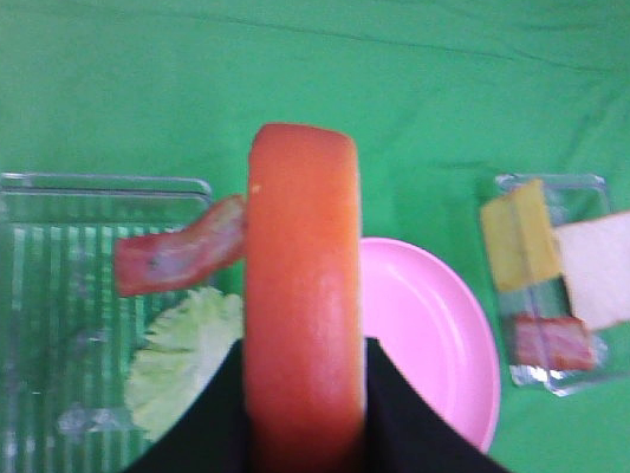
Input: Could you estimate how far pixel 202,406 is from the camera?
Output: around 9.0 cm
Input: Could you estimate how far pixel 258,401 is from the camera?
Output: around 8.7 cm
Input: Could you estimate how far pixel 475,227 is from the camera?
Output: around 55.9 cm
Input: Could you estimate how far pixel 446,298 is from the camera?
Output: around 49.8 cm
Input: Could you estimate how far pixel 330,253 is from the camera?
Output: around 9.1 cm
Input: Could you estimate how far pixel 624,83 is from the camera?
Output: around 73.6 cm
